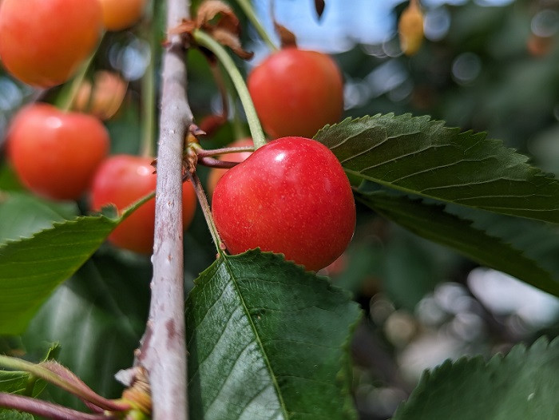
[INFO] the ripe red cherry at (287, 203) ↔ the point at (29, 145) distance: 4 inches
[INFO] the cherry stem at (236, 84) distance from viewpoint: 6 inches
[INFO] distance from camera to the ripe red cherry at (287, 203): 5 inches
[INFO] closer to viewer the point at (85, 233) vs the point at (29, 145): The point at (85, 233)
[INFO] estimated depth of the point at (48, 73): 7 inches
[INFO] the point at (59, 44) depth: 7 inches
